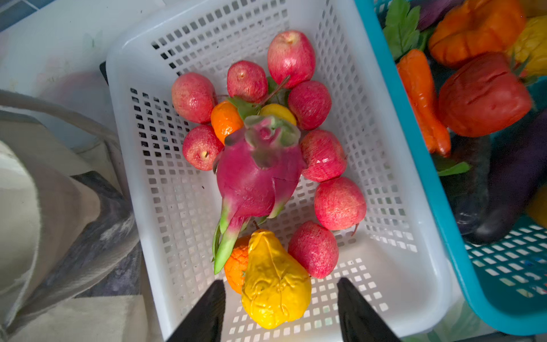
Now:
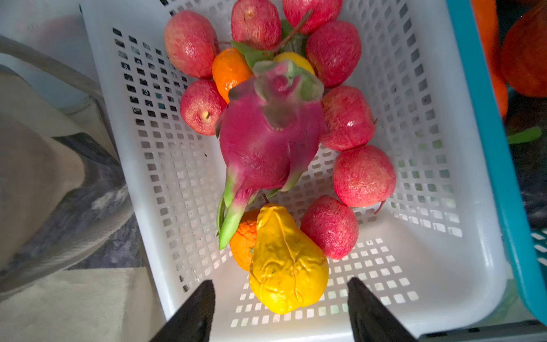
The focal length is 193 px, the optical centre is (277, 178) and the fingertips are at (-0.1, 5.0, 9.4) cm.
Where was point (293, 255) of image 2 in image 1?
[279, 273]
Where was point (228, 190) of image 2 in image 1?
[223, 219]
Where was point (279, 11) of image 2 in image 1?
[265, 72]
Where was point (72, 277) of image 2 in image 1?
[77, 305]
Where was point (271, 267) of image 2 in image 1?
[260, 285]
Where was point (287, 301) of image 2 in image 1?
[275, 316]
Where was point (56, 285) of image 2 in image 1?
[62, 313]
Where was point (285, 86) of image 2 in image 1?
[269, 136]
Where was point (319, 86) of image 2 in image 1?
[296, 134]
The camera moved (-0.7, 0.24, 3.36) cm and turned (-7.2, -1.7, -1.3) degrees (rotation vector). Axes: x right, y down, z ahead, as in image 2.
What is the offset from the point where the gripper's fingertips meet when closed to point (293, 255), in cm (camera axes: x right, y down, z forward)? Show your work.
Match in image 1: (279, 273)
Lens distortion: small
With the camera's turn undone = (279, 273) rotated by (7.2, 1.7, 1.3) degrees = (283, 245)
Parallax in x = 283 - 293 = -10 px
Pixels from centre = 283 - 277 = 6 px
Depth = (focal length × move right - pixels from centre × move ahead) / parallax = (193 × (-0.7) - 6 × 3.36) / (-10) = (-135.1 - 20.16) / (-10) = -155.26 / (-10) = 15.5 cm
Right of the camera ≈ 1.2 cm
Down from the camera ≈ 5.8 cm
From the fingertips = (right, down, depth) - fingertips = (1.2, 5.8, 15.5) - (-0.1, 5.0, 9.4) = (1.3, 0.8, 6.1) cm
Between the fingers? no
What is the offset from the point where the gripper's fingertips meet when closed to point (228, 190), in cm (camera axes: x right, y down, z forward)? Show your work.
Match in image 1: (223, 219)
Lens distortion: small
With the camera's turn undone = (223, 219) rotated by (7.2, 1.7, 1.3) degrees = (229, 193)
Parallax in y = 193 - 190 = 3 px, too small to triangulate
Depth ≈ 17.1 cm
Right of the camera = (x - centre x) × depth / focal length = (228 - 277) × 17.1 / 193 = -4.3 cm
Down from the camera = (y - centre y) × depth / focal length = (190 - 178) × 17.1 / 193 = 1.1 cm
From the fingertips = (right, down, depth) - fingertips = (-4.3, 1.1, 17.1) - (-0.1, 5.0, 9.4) = (-4.2, -3.9, 7.7) cm
Between the fingers? no
